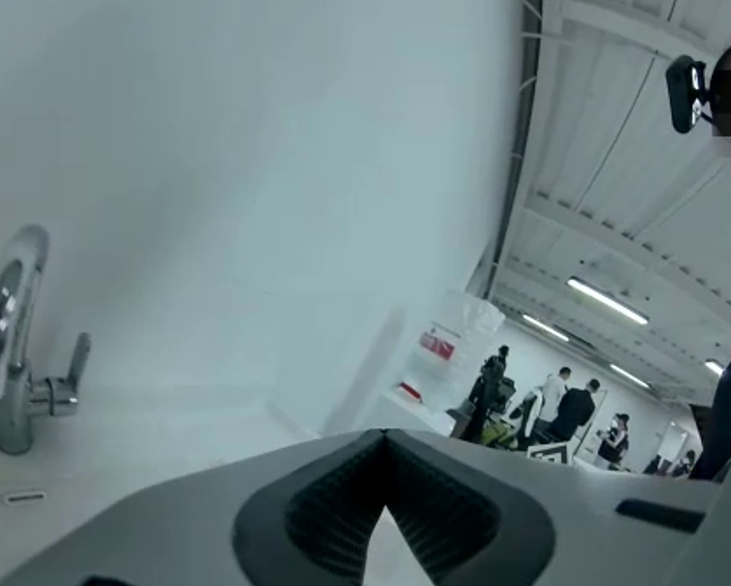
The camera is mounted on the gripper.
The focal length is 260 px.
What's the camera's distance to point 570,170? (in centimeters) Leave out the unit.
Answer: 185.0
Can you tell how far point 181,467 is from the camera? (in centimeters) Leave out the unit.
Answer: 31.6
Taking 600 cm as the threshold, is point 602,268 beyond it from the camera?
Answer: nope
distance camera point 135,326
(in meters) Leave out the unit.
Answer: 0.311
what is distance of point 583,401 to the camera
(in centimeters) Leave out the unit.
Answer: 288.0
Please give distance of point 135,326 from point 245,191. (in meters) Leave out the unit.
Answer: 0.254
